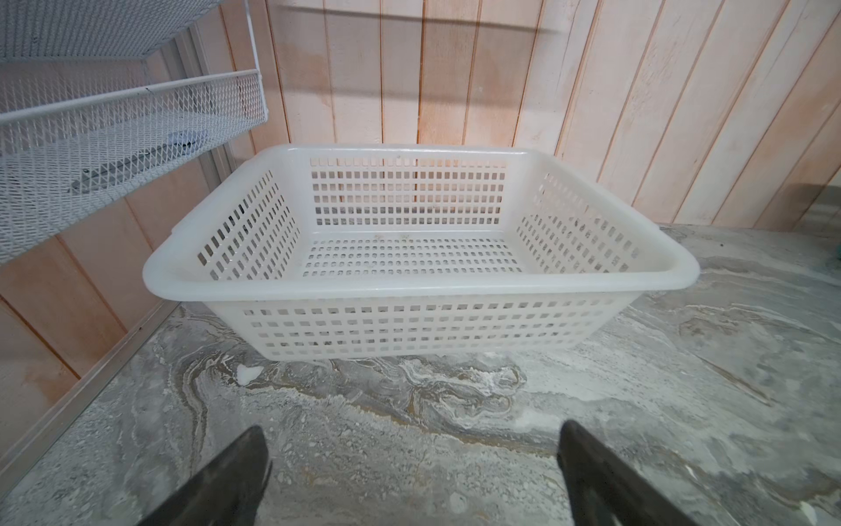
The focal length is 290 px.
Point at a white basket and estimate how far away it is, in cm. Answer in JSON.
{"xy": [348, 250], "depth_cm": 36.8}
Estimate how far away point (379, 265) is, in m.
0.348
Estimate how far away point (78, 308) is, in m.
0.270
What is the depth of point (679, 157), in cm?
43.3
